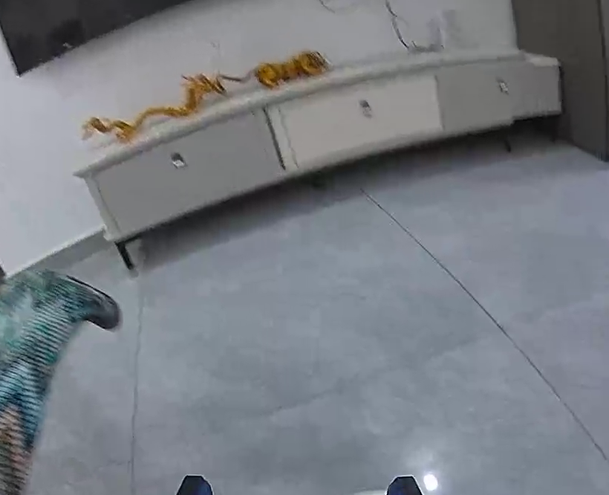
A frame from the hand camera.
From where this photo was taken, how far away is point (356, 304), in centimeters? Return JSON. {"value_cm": 106.1}
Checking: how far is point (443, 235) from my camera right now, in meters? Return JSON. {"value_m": 1.249}
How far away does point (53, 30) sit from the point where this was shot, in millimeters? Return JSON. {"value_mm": 1313}
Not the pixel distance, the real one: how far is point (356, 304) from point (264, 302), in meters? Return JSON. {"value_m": 0.243}
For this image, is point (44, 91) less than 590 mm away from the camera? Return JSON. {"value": false}
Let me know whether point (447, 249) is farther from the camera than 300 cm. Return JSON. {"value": false}
